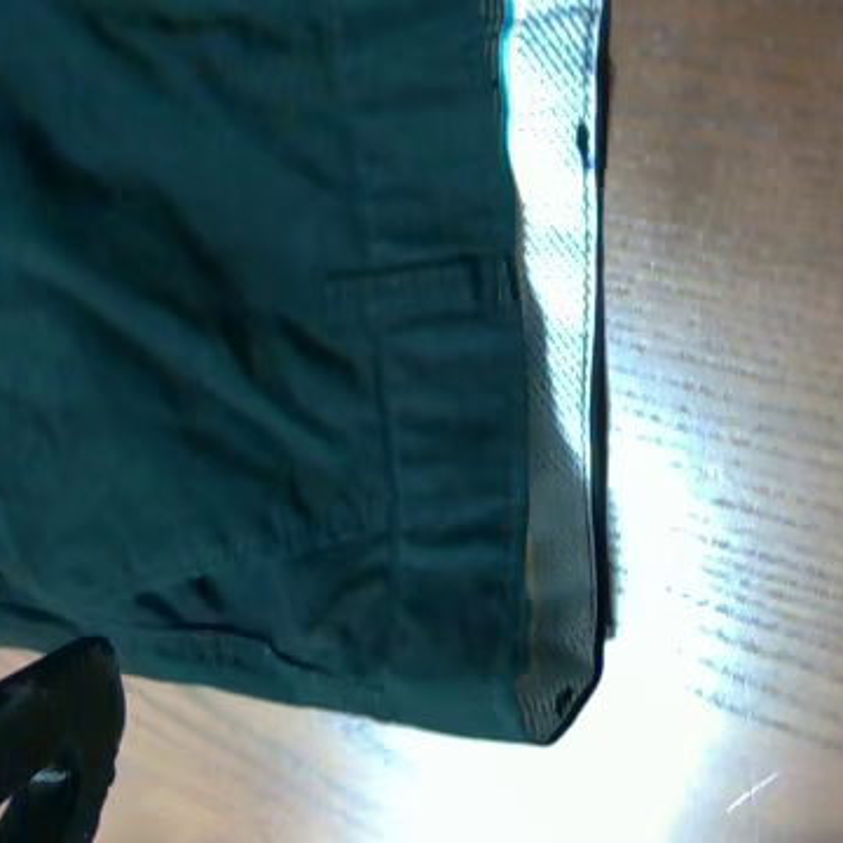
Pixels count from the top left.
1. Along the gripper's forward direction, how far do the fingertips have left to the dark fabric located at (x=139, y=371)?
0.129 m.
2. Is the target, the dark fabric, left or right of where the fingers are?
Left.
